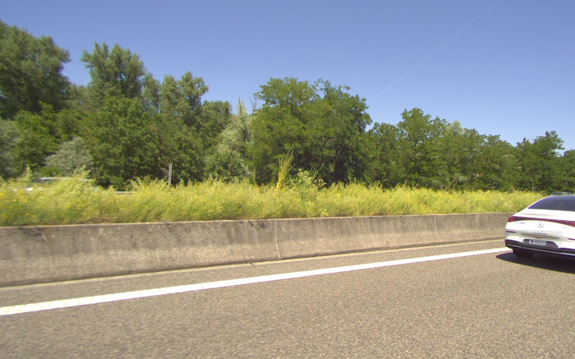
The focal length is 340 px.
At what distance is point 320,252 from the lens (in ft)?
24.7

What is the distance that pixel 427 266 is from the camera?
20.6 ft

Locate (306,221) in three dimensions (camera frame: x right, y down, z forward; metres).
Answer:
(0.43, 0.92, 7.67)

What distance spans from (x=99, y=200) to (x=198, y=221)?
1.74 meters

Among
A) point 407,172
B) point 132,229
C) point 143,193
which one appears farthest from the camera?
point 407,172

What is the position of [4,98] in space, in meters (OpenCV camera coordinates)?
(-60.74, -16.71, 76.75)

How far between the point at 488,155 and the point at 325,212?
170ft

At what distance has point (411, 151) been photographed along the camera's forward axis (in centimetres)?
4114

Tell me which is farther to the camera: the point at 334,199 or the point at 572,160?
the point at 572,160

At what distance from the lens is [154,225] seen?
6.21 metres

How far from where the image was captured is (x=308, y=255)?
290 inches

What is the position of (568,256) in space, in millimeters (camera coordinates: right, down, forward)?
(4683, 1235, 5384)

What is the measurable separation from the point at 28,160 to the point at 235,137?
2810cm

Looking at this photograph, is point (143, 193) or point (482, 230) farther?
point (143, 193)

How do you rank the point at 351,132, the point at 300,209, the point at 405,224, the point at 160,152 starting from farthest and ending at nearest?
the point at 160,152
the point at 351,132
the point at 405,224
the point at 300,209

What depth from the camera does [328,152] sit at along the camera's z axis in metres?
35.2

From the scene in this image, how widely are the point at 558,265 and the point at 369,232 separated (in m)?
4.02

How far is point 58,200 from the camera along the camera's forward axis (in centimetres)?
598

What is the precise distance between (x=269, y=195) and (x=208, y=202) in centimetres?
146

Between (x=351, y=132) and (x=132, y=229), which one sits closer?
(x=132, y=229)

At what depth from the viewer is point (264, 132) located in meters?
33.5

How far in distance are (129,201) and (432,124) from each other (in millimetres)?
43899

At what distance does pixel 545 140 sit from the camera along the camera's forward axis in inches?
2250
